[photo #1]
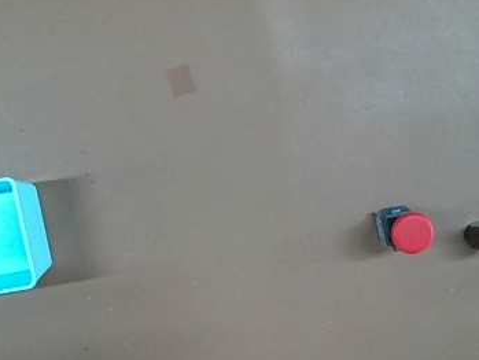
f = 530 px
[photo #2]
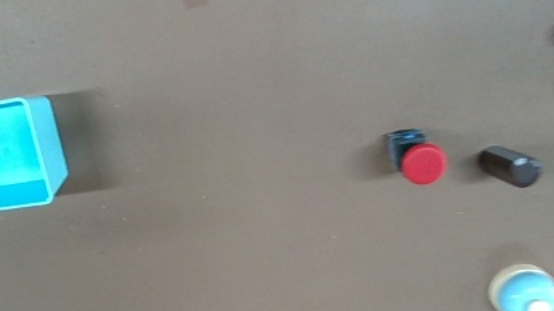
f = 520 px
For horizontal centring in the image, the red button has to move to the left.
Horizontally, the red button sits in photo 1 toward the right.
